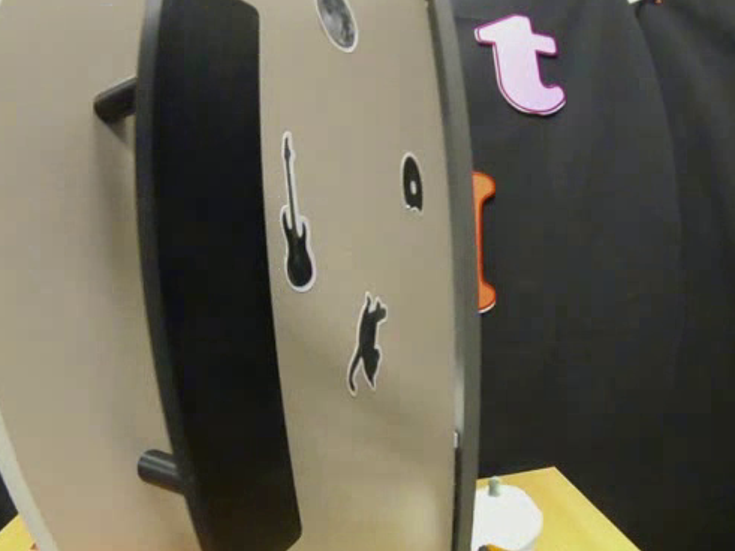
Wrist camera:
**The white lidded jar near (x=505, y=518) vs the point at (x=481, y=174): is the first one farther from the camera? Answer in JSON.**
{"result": false}

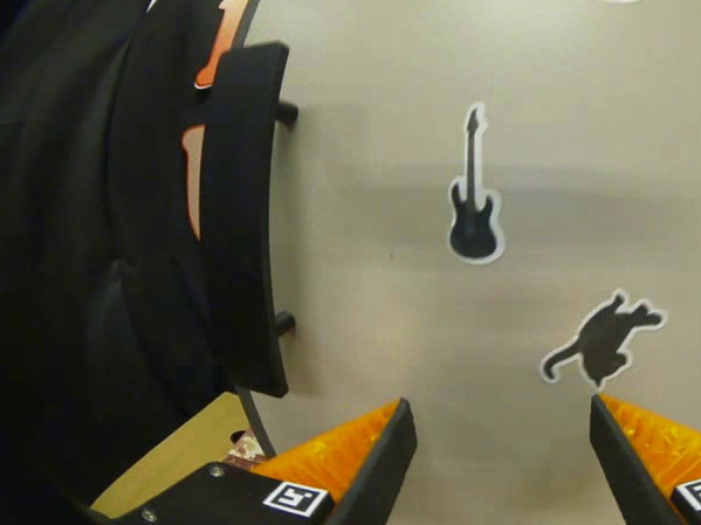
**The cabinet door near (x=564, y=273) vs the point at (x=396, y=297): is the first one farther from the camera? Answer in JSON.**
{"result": false}

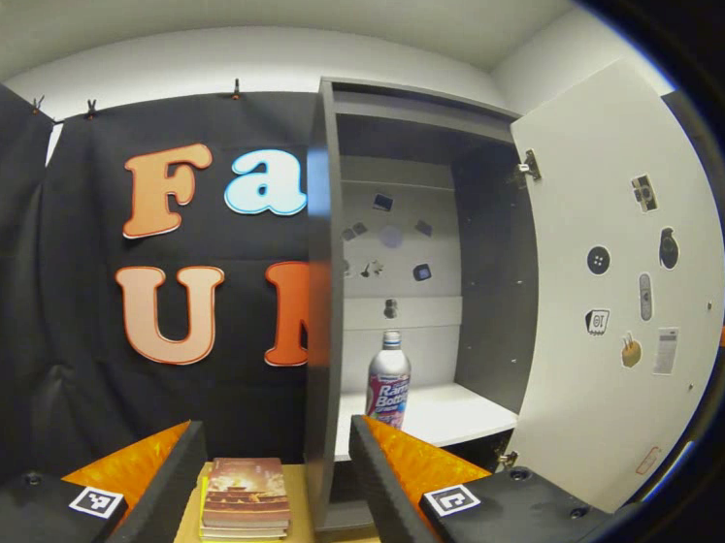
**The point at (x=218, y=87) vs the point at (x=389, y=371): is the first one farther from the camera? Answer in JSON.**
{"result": true}

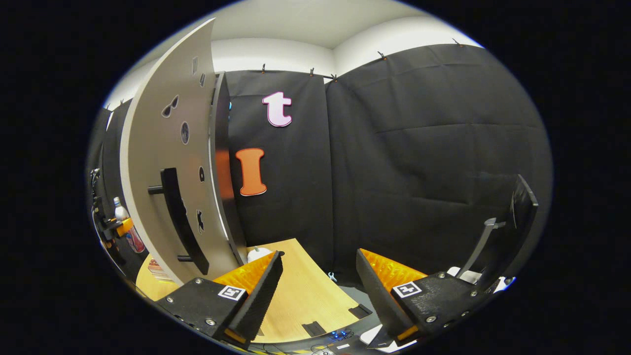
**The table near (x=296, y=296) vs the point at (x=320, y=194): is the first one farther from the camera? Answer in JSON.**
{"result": false}

